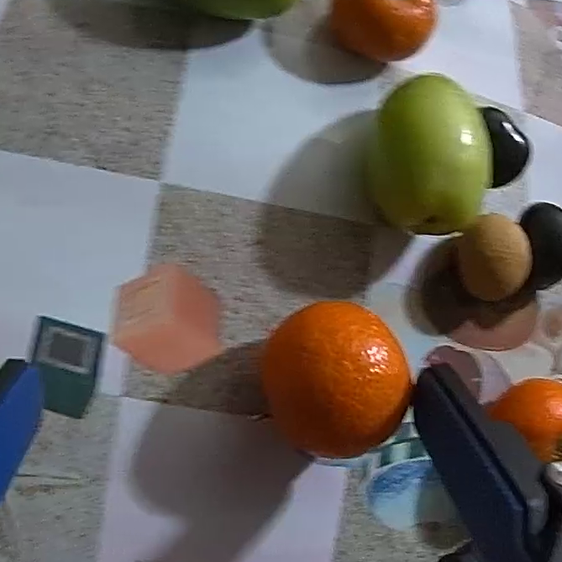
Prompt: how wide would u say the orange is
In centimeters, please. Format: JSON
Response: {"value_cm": 3.5}

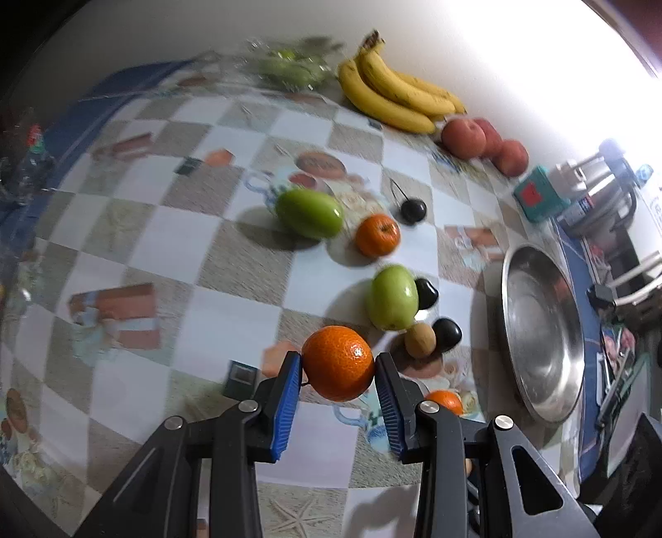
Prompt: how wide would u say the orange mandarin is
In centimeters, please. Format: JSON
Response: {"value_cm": 3.3}

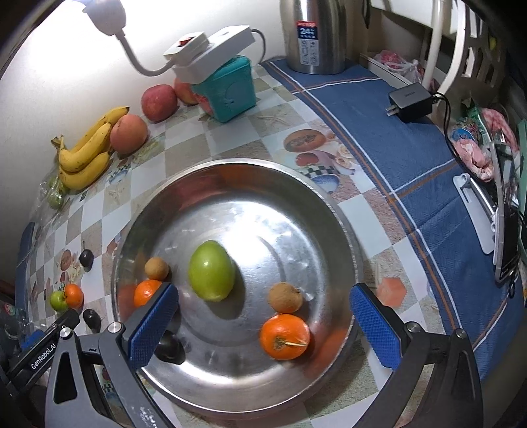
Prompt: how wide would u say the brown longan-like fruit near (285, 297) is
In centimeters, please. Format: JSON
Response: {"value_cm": 2.8}

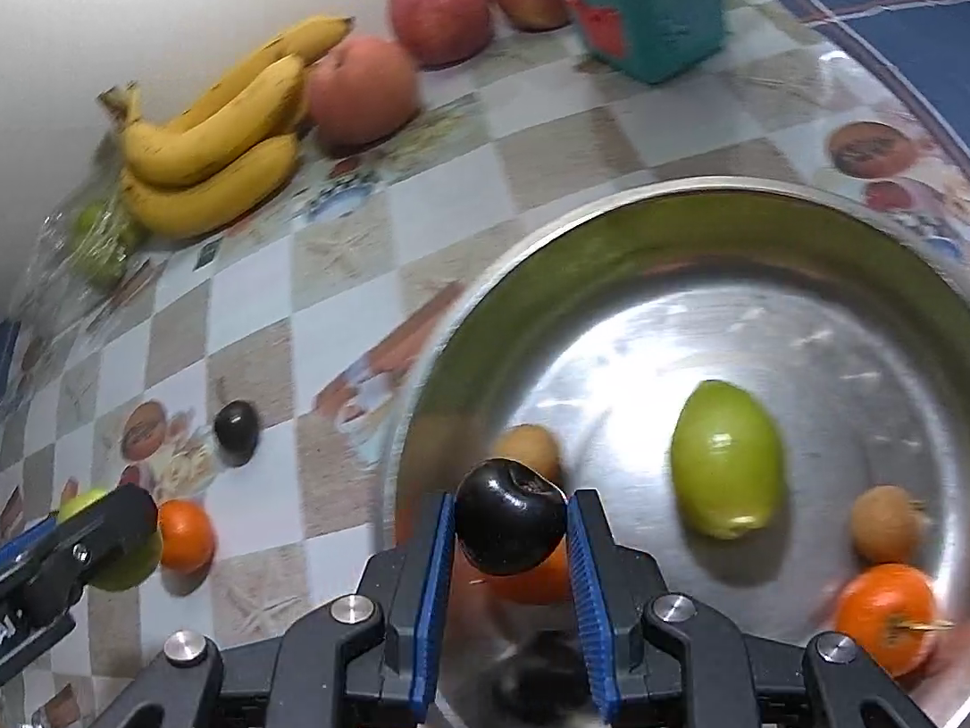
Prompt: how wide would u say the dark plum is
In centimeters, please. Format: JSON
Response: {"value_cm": 2.6}

